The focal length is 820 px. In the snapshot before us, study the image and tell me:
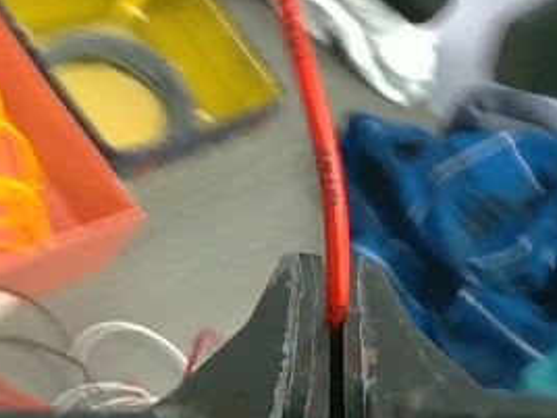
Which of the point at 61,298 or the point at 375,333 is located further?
the point at 61,298

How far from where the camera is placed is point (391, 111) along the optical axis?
761 millimetres

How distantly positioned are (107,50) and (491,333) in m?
0.347

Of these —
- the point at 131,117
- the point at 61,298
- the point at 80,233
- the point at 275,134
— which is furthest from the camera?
the point at 275,134

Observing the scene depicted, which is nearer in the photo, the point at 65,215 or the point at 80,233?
the point at 80,233

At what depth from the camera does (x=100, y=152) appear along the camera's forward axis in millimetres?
507

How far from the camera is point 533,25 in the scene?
157 millimetres

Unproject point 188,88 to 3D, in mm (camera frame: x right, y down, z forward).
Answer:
(-68, -92, 626)

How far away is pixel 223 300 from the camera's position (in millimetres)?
550

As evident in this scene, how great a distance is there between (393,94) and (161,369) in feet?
1.243

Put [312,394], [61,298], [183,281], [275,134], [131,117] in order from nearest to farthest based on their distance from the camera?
[312,394] → [61,298] → [183,281] → [131,117] → [275,134]

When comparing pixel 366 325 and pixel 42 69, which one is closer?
pixel 366 325

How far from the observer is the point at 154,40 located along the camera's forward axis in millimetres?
670

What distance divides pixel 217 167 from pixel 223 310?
119mm

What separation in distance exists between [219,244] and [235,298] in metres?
0.042

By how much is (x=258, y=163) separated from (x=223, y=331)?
154 millimetres

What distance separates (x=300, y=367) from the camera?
94 millimetres

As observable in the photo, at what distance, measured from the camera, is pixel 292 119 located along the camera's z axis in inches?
26.97

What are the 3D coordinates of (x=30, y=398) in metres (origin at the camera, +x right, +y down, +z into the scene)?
(-0.132, 0.101, 0.454)

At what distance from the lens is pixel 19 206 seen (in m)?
0.506

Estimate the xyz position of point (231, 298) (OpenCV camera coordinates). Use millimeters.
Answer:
(-30, 59, 555)

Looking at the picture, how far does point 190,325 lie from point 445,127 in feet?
0.851

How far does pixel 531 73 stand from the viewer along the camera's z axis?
6.30 inches
